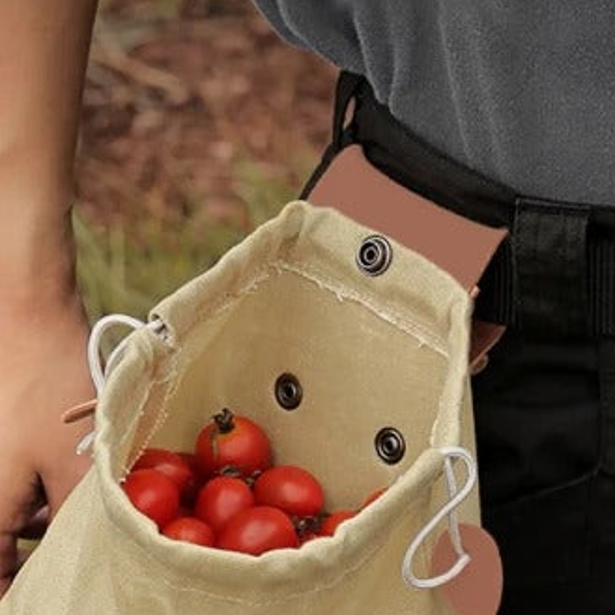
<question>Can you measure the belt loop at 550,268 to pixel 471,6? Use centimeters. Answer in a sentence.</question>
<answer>They're about 10.5 cm apart.</answer>
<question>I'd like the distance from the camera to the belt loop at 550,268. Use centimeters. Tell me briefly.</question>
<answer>Looks like 103.0 cm.</answer>
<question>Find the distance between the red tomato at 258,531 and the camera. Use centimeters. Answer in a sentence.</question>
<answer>It's 102.2 cm away.</answer>
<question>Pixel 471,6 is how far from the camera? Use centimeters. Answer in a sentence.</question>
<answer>It's about 101.3 cm away.</answer>
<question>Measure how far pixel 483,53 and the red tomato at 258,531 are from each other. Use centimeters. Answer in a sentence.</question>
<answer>They're about 20.4 cm apart.</answer>
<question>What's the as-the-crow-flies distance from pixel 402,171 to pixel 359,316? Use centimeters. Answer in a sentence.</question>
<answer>I'd say 6.3 cm.</answer>
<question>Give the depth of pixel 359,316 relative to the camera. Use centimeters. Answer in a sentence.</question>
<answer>I'd estimate 106.2 cm.</answer>
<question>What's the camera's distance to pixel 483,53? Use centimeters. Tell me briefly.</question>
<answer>Roughly 101.8 cm.</answer>
